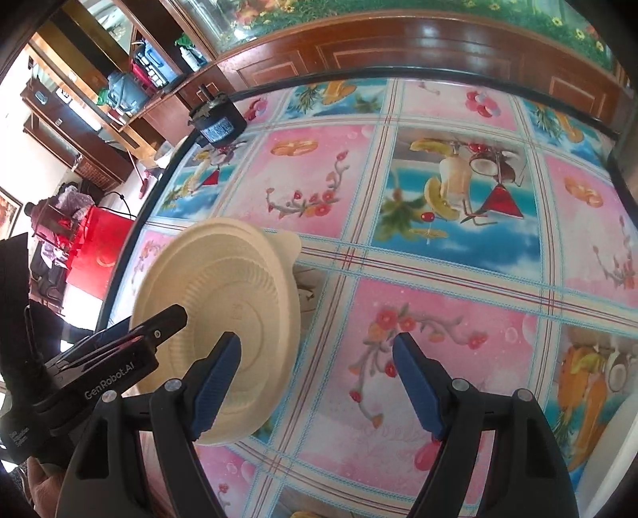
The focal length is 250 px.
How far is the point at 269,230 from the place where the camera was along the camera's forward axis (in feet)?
0.625

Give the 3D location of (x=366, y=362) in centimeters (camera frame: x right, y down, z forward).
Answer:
(2.9, 5.3, 13.2)

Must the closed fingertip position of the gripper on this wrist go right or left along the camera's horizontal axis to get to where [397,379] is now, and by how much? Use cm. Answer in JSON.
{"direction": "right", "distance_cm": 4.4}

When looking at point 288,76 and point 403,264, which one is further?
point 288,76

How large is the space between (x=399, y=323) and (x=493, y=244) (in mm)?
81

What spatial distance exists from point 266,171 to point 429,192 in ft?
0.488

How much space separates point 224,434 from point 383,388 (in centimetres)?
8.8

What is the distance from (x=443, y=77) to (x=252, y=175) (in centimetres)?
25.1

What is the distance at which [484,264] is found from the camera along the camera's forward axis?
126 millimetres

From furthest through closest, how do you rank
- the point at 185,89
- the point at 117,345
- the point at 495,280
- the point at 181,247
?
the point at 185,89
the point at 181,247
the point at 495,280
the point at 117,345

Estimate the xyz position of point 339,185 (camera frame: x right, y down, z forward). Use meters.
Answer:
(0.018, -0.066, 0.184)

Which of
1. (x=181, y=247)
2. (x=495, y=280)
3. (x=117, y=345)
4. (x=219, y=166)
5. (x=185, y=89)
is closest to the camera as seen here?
(x=117, y=345)

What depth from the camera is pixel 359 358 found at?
13.4cm

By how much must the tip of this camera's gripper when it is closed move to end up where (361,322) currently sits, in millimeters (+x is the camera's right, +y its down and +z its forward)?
(25, -5, 12)

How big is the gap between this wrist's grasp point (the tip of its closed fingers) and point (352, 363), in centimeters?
2.7

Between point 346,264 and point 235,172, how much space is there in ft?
0.551

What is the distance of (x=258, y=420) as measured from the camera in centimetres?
9.4

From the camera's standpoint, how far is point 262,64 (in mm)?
764

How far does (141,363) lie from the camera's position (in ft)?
0.305

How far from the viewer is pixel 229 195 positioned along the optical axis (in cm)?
22.6

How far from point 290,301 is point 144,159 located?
2308 millimetres

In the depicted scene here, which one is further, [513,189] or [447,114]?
[447,114]

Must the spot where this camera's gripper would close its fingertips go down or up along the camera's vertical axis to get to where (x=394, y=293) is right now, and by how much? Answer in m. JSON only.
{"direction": "up", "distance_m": 0.023}

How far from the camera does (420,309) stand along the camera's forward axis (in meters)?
0.132

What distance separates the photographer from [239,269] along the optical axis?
0.589 ft

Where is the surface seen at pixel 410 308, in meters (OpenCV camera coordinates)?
(0.055, 0.022, 0.134)

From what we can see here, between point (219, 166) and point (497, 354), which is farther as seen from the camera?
point (219, 166)
